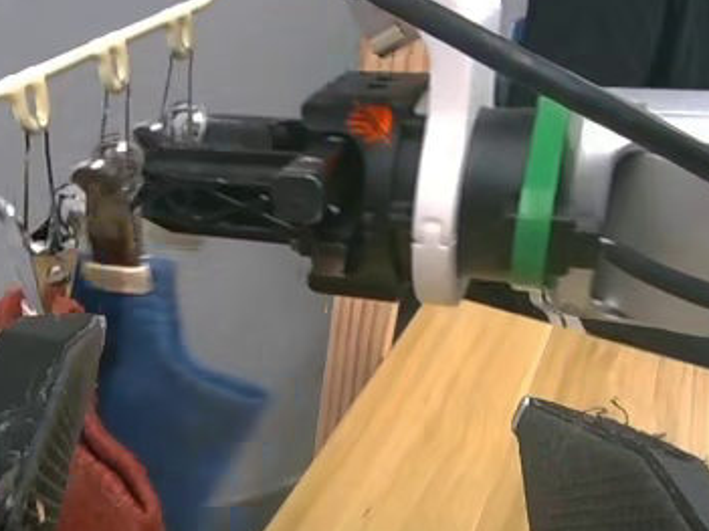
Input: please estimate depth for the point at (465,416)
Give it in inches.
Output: 19.3 inches
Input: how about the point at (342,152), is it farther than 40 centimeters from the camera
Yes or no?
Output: No
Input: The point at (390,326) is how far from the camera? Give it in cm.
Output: 71.4 centimeters
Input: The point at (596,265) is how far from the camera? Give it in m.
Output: 0.207 meters
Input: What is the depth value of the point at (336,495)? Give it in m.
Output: 0.424 meters
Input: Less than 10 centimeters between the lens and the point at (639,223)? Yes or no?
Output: No
